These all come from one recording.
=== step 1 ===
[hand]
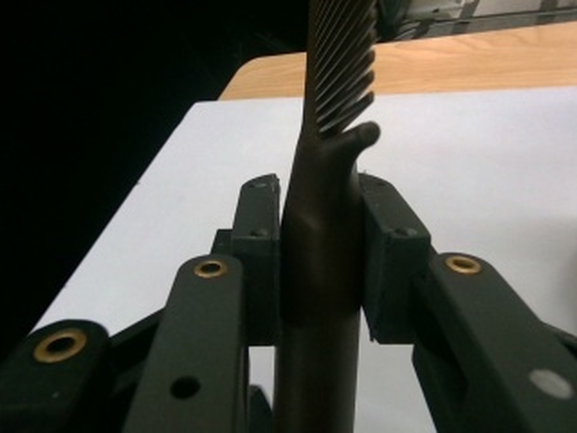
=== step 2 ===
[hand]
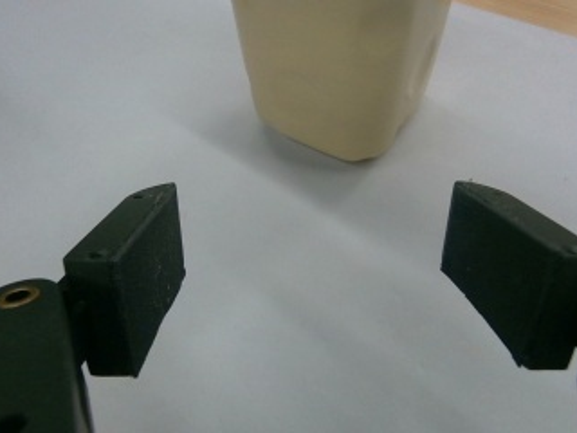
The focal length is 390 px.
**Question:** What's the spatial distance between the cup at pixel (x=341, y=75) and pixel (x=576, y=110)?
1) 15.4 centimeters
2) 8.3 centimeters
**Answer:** 1

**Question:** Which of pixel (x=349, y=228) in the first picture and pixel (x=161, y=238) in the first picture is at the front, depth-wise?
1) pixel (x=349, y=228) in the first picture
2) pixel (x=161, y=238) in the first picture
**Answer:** 1

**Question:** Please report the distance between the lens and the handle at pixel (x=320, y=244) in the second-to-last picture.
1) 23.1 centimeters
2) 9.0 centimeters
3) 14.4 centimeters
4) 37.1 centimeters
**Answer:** 2

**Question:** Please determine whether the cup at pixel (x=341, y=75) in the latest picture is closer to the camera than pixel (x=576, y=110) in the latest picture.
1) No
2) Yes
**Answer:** 2

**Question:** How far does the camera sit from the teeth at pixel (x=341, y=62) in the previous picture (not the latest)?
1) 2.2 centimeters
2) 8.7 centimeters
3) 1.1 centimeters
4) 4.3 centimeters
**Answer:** 2

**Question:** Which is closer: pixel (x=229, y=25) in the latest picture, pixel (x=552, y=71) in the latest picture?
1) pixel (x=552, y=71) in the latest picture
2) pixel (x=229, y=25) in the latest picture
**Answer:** 1

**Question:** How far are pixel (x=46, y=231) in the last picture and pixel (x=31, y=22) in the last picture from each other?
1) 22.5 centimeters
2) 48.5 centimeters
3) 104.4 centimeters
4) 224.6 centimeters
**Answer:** 1

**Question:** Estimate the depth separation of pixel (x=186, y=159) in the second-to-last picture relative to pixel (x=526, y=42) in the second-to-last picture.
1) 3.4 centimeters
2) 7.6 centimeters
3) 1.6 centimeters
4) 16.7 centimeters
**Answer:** 2

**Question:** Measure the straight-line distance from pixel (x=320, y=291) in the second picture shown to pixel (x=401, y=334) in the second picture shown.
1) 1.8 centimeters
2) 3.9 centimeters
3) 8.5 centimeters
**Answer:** 2

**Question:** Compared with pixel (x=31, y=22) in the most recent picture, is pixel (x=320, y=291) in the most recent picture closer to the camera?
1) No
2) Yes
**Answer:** 2

